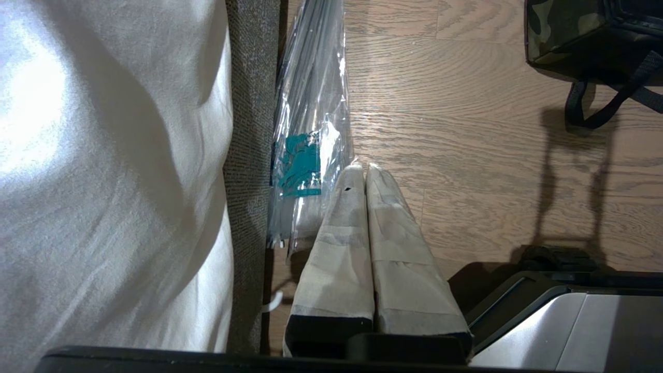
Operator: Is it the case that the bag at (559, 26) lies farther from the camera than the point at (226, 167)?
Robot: yes
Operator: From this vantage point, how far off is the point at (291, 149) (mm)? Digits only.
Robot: 516
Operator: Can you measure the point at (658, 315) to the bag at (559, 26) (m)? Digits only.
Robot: 0.404
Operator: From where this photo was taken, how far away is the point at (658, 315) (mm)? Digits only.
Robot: 347
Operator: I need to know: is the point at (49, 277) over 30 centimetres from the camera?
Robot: no
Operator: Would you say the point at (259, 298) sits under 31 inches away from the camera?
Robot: yes
